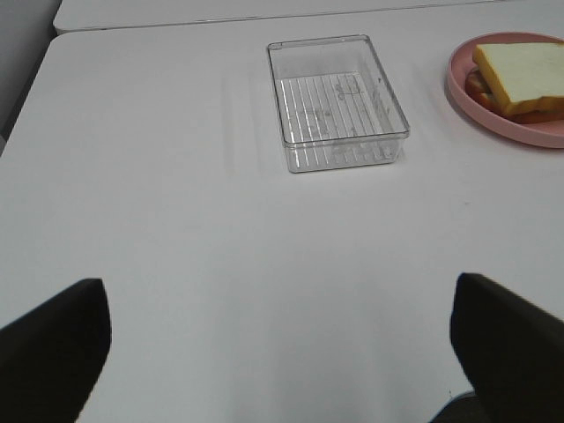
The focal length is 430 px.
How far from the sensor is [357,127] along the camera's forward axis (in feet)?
1.720

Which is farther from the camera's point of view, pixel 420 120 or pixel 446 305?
pixel 420 120

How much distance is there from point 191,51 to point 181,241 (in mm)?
333

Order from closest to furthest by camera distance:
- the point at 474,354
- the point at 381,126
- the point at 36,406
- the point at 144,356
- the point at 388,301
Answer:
the point at 36,406 → the point at 474,354 → the point at 144,356 → the point at 388,301 → the point at 381,126

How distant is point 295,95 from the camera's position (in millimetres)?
567

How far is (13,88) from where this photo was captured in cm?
62.0

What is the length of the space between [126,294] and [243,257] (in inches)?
4.27

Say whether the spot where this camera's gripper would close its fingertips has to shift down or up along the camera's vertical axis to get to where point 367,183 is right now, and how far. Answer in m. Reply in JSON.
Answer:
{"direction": "up", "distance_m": 0.041}

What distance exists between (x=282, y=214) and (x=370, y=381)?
175 millimetres

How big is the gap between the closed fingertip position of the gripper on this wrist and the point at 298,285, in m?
0.275

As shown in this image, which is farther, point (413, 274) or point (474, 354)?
point (413, 274)

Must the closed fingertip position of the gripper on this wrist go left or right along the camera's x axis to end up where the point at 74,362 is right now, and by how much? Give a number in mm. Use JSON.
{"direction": "left", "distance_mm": 48}

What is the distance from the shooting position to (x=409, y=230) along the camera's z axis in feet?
1.398

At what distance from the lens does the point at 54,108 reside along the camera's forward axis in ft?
1.835

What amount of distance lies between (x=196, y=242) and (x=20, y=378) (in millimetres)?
343

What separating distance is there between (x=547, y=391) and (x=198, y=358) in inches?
12.11

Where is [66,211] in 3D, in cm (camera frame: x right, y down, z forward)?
(-22.0, 2.0, 45.1)

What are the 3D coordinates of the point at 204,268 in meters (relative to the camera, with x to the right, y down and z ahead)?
(-0.071, 0.071, 0.404)

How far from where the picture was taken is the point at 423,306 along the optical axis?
375mm

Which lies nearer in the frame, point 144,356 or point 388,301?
point 144,356

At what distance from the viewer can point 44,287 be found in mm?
396

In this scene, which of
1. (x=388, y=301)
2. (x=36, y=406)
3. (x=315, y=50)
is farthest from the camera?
(x=315, y=50)

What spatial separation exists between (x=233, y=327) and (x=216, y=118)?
272mm

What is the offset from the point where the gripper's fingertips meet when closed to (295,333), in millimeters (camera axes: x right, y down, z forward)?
(13, 86, 241)

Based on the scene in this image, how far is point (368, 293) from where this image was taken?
0.384 m

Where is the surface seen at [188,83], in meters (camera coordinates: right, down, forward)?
(-0.124, -0.147, 0.589)

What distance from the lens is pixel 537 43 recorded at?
556mm
